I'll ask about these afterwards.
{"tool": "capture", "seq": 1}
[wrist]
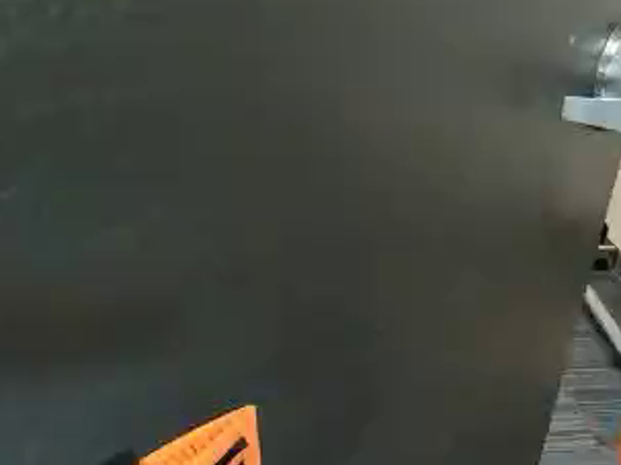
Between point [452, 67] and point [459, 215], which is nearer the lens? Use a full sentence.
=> For point [459, 215] versus point [452, 67], closer to the camera is point [452, 67].
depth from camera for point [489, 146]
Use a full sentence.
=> From where the picture was taken, point [489, 146] is about 31.6 centimetres away.
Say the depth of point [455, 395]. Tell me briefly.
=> The camera is separated from point [455, 395] by 40.4 centimetres.
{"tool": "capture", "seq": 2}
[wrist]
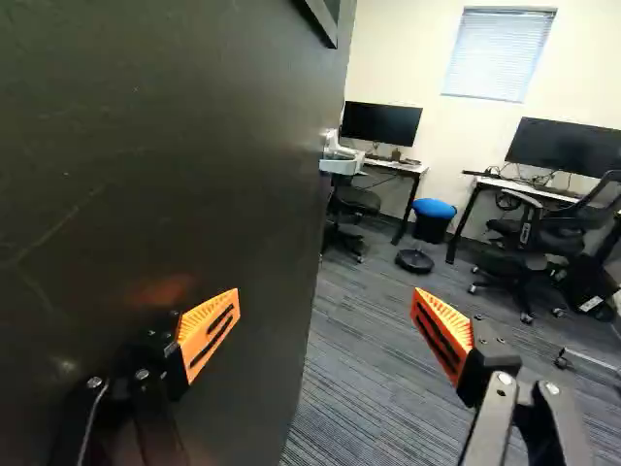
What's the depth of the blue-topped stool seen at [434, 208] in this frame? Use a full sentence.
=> The z-distance from the camera to the blue-topped stool seen at [434, 208] is 171.5 centimetres.
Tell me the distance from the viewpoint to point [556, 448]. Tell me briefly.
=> Point [556, 448] is at a depth of 7.7 centimetres.
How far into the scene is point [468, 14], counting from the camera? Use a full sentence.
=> From the viewpoint of this photo, point [468, 14] is 196.5 centimetres away.
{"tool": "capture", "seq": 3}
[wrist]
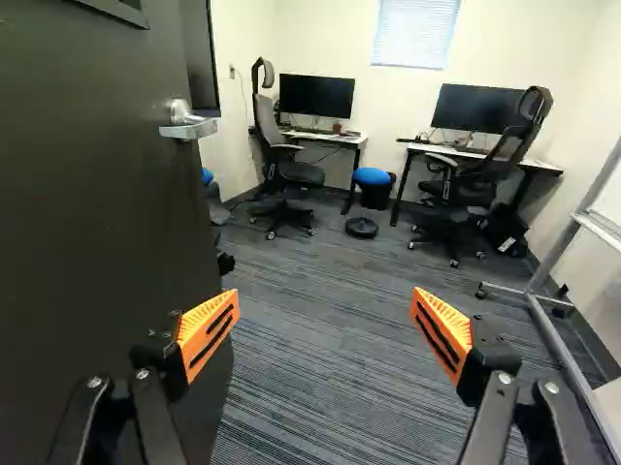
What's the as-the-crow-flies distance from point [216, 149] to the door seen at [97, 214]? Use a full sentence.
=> As the crow flies, point [216, 149] to the door seen at [97, 214] is 210.1 centimetres.
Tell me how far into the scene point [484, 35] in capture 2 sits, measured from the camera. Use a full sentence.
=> Looking through the camera, point [484, 35] in capture 2 is about 195.5 centimetres away.
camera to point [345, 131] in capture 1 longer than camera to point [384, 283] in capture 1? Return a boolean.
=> false
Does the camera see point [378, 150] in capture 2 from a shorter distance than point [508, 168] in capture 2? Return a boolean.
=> false
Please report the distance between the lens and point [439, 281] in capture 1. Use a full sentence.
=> Relative to the camera, point [439, 281] in capture 1 sits at a depth of 32.9 centimetres.
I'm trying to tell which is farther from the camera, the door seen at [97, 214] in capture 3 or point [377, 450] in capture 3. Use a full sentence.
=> Of the door seen at [97, 214] in capture 3 and point [377, 450] in capture 3, the one farther from the camera is point [377, 450] in capture 3.
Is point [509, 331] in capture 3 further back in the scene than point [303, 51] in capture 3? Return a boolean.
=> false
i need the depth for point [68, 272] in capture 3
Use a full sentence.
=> Relative to the camera, point [68, 272] in capture 3 sits at a depth of 28.8 centimetres.
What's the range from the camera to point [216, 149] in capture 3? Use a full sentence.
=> Relative to the camera, point [216, 149] in capture 3 sits at a depth of 214.6 centimetres.
